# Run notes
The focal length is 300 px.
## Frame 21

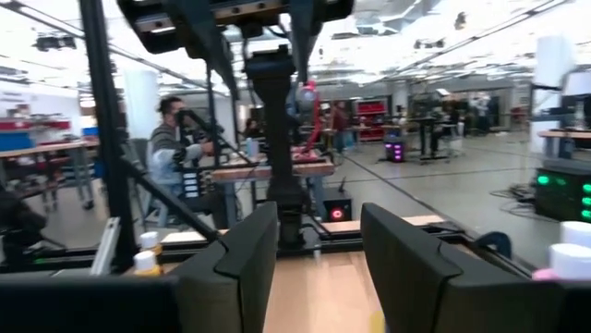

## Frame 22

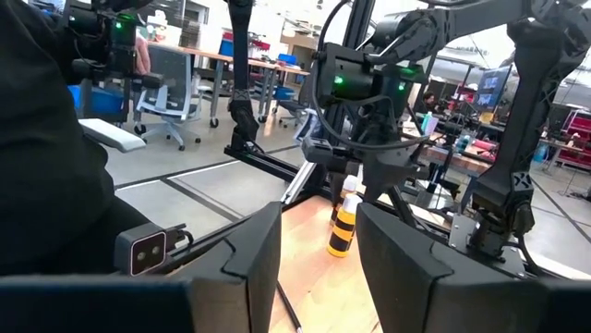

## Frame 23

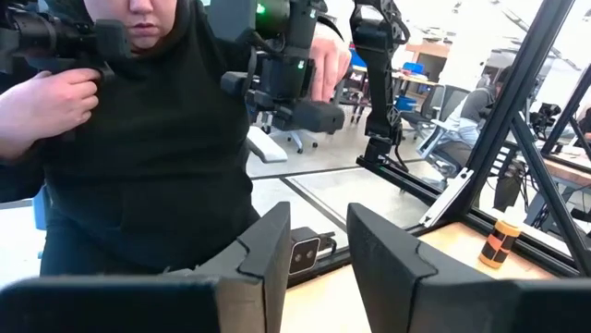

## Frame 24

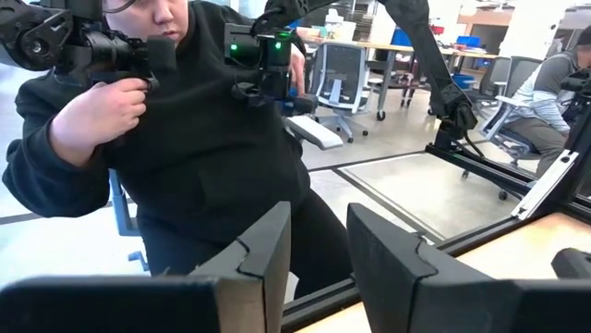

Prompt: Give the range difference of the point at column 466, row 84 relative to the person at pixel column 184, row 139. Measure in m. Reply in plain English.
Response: 4.17 m farther.

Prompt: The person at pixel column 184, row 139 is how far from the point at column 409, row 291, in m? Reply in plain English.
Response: It comes to 0.44 m.

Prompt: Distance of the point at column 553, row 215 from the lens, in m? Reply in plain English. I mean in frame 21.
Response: It's roughly 2.87 m from the lens.

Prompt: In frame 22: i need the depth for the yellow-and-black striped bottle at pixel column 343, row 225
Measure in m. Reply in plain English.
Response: About 0.46 m from the camera.

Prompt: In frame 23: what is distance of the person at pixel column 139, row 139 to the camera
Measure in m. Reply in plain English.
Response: The camera is 0.43 m from the person at pixel column 139, row 139.

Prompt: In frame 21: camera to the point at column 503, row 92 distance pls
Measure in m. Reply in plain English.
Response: Close to 5.10 m.

